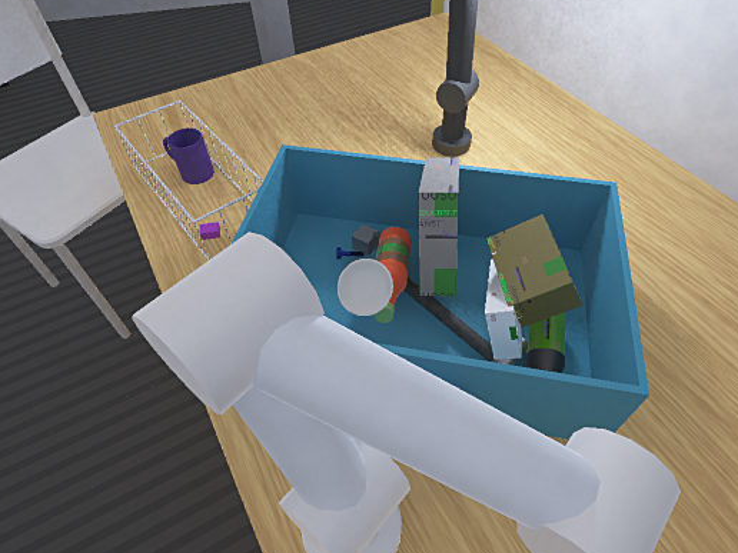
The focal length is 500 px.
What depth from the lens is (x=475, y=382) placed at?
2.186ft

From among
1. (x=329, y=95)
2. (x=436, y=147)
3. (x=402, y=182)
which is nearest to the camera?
(x=402, y=182)

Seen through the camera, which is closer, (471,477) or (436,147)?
(471,477)

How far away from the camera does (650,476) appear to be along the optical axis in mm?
418

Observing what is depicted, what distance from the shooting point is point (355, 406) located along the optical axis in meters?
0.380

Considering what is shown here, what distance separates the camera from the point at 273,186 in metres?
0.897

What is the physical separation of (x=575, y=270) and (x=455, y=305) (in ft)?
0.814

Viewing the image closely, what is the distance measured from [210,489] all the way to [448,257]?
0.951m

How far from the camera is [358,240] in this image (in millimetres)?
961

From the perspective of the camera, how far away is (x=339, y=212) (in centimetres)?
102.9

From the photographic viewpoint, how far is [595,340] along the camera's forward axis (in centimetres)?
80.5

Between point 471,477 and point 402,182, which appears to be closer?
point 471,477

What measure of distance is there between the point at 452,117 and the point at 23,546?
1.453 m

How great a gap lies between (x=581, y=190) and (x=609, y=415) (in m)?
0.394

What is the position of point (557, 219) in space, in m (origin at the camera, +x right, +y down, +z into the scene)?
(0.351, -0.107, 0.923)

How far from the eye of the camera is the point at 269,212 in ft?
2.934

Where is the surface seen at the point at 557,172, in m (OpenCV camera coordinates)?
(0.428, -0.238, 1.125)
